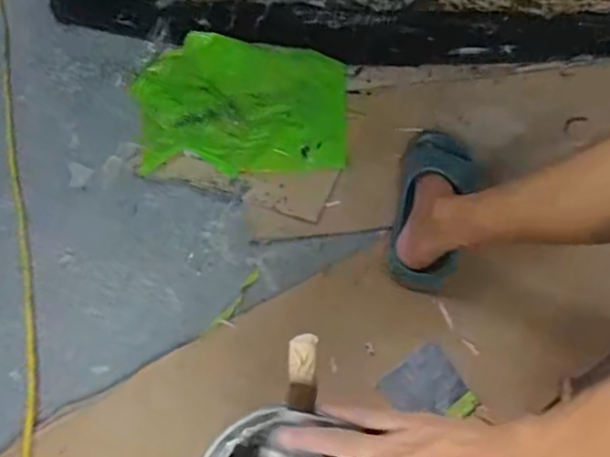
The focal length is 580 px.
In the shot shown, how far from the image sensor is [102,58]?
1.129 metres

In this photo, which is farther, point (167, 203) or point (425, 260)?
point (167, 203)

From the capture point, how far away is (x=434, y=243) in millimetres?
770

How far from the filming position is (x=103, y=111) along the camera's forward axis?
3.454 ft

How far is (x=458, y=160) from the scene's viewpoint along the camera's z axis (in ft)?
2.872

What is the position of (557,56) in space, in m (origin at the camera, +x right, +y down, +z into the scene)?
(0.477, -0.325, 1.104)

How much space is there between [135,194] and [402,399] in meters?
0.522

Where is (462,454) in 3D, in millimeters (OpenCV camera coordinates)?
(101, 144, 373)

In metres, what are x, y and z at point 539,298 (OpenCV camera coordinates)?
(0.312, 0.093, 0.777)

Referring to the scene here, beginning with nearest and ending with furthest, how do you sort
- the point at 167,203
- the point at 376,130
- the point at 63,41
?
the point at 167,203, the point at 376,130, the point at 63,41

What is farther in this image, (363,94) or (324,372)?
(363,94)

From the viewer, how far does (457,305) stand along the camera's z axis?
0.787 m

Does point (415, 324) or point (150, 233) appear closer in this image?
point (415, 324)

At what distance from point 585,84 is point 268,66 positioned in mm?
580

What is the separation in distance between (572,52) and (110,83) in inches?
34.38

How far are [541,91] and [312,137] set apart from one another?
1.422 feet

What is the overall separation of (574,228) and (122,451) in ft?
1.948

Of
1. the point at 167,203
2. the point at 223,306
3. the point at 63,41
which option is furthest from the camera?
the point at 63,41

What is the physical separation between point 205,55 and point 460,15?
53.2 cm

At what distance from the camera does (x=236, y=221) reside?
35.52 inches

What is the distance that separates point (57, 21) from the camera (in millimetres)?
1183

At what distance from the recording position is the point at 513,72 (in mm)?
1092

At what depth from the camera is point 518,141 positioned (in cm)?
101.2
